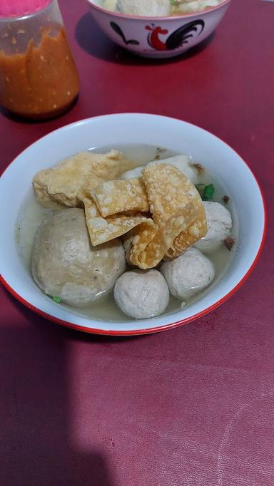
Looking at the picture, what's the actual width of the large meatball near x=74, y=259? -> 62 mm
The large meatball near x=74, y=259 is how far from the camera? -> 326 mm
